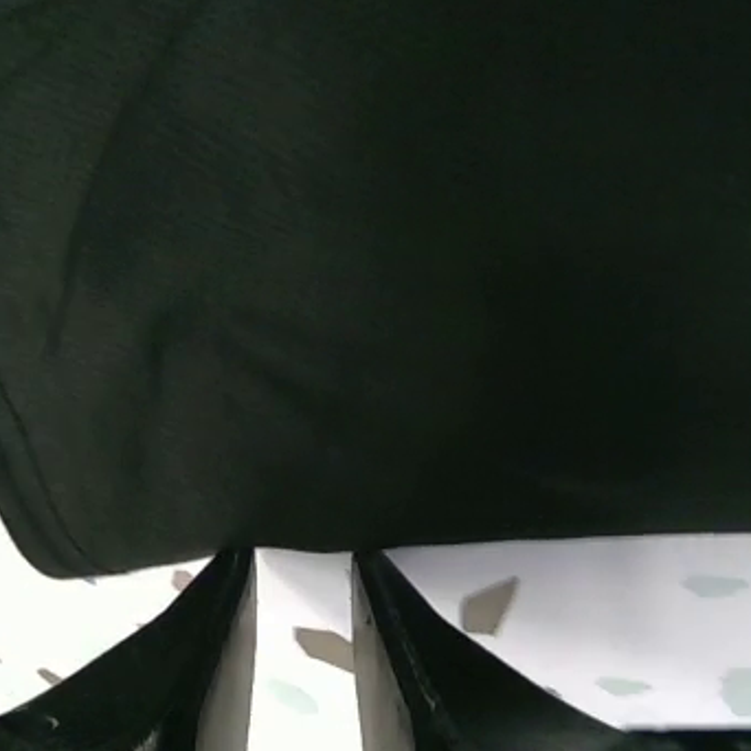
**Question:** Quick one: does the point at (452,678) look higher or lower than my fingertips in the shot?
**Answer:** The point at (452,678) is lower in the shot.

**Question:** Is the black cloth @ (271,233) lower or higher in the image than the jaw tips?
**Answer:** In the image, the black cloth @ (271,233) appears higher than the jaw tips.

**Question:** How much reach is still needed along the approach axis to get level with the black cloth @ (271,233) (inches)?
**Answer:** The black cloth @ (271,233) is 0.5 inches ahead.

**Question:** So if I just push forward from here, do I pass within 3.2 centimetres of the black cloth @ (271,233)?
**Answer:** No.

